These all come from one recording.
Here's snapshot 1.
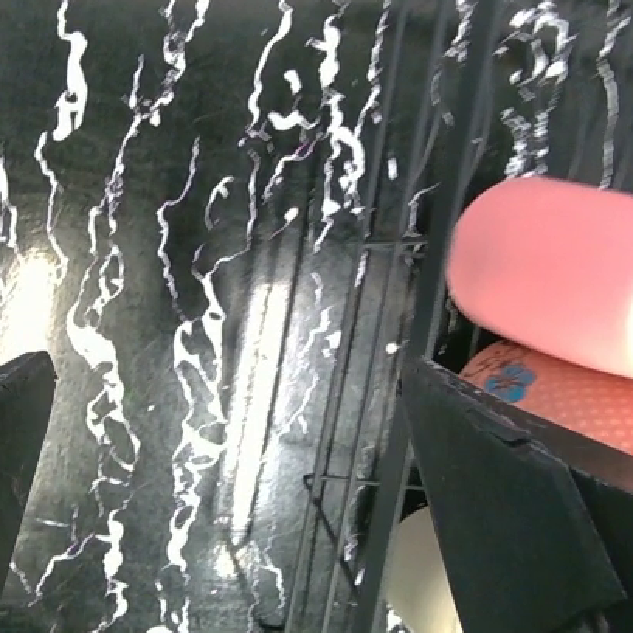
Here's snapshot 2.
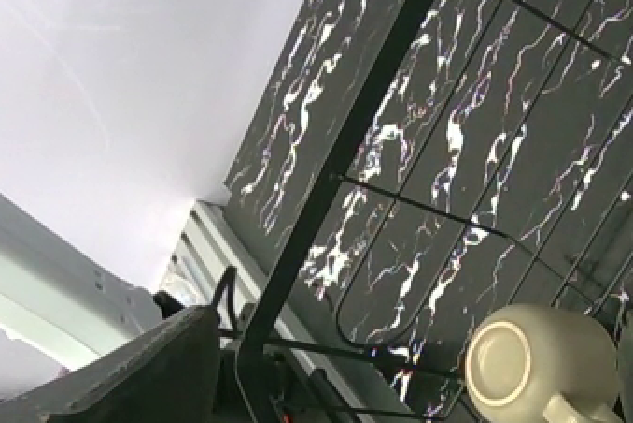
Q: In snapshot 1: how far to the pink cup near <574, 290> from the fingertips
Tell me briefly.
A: Around 14.1 cm, I'd say.
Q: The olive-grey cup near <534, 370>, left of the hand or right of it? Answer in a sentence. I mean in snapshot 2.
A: For the olive-grey cup near <534, 370>, it's right.
